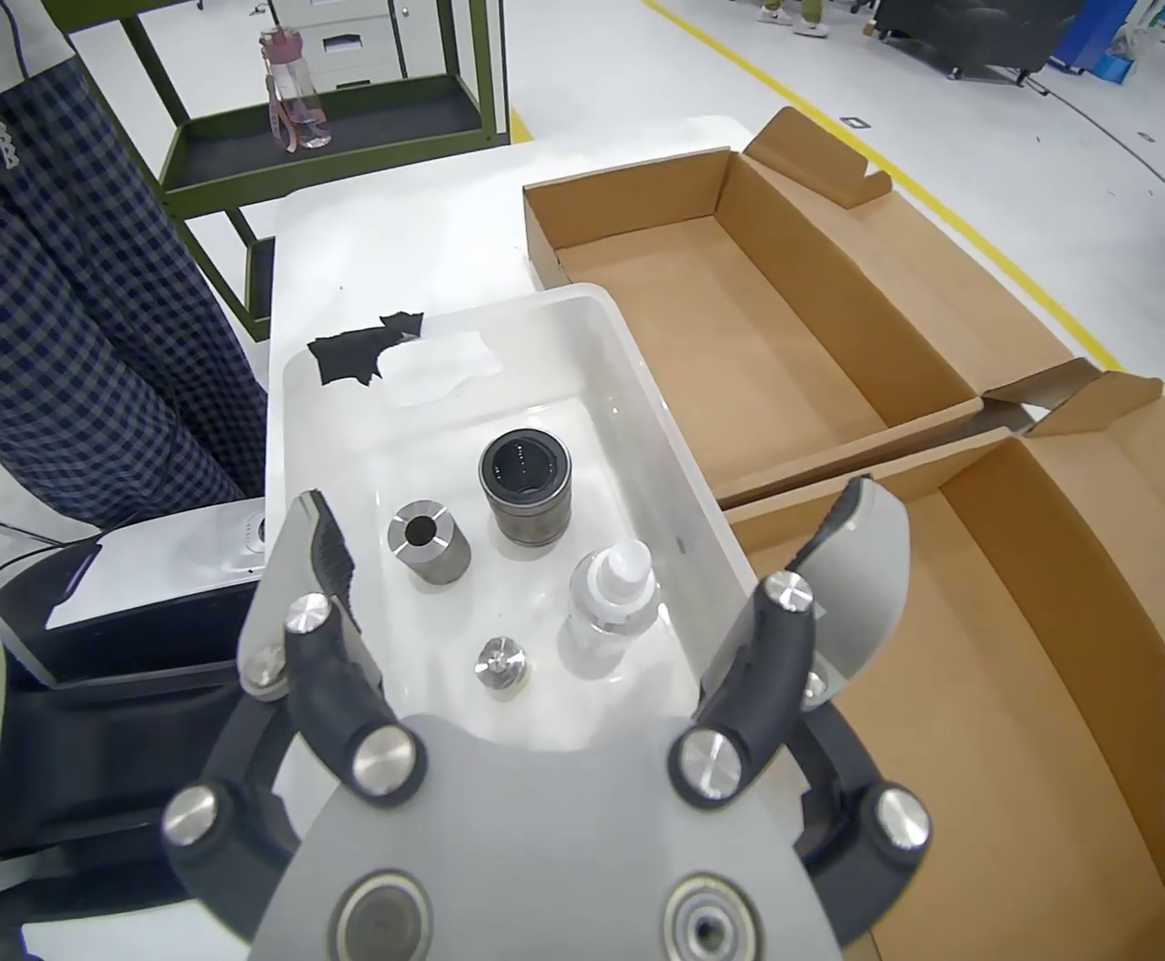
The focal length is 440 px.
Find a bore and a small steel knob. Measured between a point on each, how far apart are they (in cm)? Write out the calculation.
Bore: at (426, 541), depth ~ 25.8 cm
Small steel knob: at (498, 665), depth ~ 21.3 cm
Gap across the image ~ 7.3 cm
Depth gap = 25.8 - 21.3 = 4.5 cm
Distance = sqrt(gap across the image**2 + depth gap**2) = sqrt(7.3**2 + 4.5**2) = 8.6 cm
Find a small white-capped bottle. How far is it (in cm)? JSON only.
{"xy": [613, 593], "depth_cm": 15.7}
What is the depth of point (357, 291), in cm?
41.9
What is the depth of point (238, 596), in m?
0.52
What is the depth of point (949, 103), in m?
2.09
